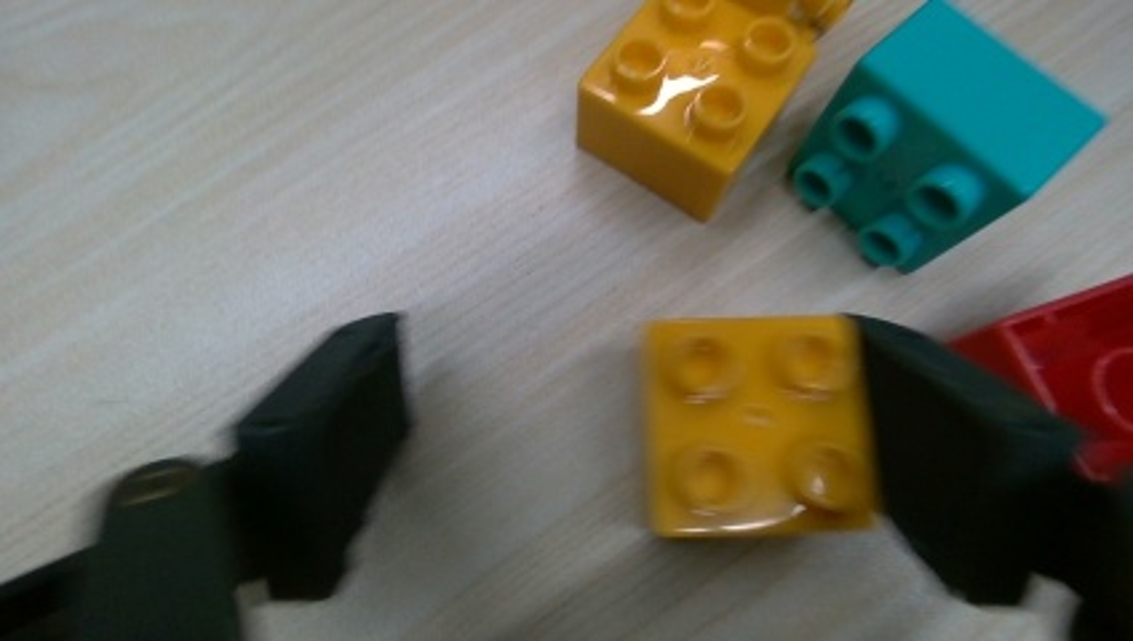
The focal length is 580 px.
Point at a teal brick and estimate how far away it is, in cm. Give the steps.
Pixel: (947, 132)
Edges: (857, 64), (1007, 213)
Size in pixels = √((1007 - 857)² + (213 - 64)²) = 211 px
True size ≈ 3.1 cm
Distance = focal length · true size / size in pixels = 580 · 3.1 / 211 = 8.5 cm
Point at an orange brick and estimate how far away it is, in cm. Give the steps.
Pixel: (757, 428)
Edges: (644, 429), (866, 423)
Size in pixels = √((866 - 644)² + (429 - 423)²) = 222 px
True size ≈ 3.0 cm
Distance = focal length · true size / size in pixels = 580 · 3.0 / 222 = 7.8 cm
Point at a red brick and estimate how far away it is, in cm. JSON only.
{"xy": [1067, 367], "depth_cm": 8.7}
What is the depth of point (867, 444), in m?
0.08
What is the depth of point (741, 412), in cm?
8.7
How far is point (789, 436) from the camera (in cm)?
8.6
